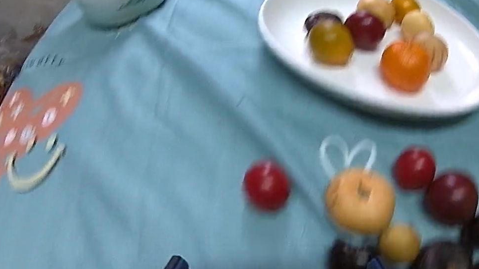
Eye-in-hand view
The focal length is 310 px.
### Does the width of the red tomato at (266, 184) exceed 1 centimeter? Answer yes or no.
Yes

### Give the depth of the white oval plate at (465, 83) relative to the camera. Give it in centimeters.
25.7 centimeters

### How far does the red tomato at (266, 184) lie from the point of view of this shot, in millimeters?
188 millimeters

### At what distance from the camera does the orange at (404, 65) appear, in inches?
8.9 inches

